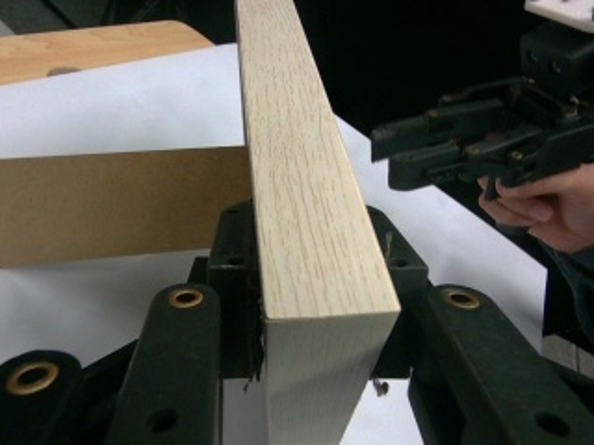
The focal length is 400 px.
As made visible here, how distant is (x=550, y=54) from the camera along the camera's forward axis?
0.233 meters

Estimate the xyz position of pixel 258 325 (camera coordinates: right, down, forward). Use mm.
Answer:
(-8, 21, 82)

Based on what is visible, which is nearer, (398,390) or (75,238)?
(75,238)

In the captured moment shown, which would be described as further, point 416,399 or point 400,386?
point 400,386

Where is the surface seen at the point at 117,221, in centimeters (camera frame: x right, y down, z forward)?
(-9.9, -0.1, 21.5)

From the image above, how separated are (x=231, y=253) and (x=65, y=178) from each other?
166 mm

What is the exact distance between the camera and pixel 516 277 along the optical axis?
1.561ft

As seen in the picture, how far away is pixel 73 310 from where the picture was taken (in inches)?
8.68

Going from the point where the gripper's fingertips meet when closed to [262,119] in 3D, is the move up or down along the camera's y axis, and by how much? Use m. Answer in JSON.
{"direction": "up", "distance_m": 0.034}

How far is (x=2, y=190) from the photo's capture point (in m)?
0.205

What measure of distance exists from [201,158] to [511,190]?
202 millimetres

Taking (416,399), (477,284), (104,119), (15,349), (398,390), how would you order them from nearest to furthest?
(416,399) → (15,349) → (398,390) → (104,119) → (477,284)

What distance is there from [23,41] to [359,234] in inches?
18.41

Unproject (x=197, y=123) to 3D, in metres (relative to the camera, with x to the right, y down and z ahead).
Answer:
(-0.100, -0.099, 0.396)

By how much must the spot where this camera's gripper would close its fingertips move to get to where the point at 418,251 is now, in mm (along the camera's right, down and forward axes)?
(123, 22, 307)

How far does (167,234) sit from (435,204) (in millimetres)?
371

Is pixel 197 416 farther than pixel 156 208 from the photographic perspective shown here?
No

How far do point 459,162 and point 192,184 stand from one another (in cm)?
16.3

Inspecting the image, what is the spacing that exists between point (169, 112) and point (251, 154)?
33.2 cm

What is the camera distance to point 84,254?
0.219m

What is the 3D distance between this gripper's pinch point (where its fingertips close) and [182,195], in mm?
121

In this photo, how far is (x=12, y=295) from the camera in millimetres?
210

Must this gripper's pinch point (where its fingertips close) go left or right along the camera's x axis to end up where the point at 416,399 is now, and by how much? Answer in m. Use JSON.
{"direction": "right", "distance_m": 0.022}

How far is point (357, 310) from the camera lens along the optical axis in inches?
2.57

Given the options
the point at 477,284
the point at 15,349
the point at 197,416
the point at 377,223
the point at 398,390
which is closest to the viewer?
the point at 197,416

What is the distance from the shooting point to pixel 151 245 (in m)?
0.221

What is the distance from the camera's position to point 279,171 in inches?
3.45
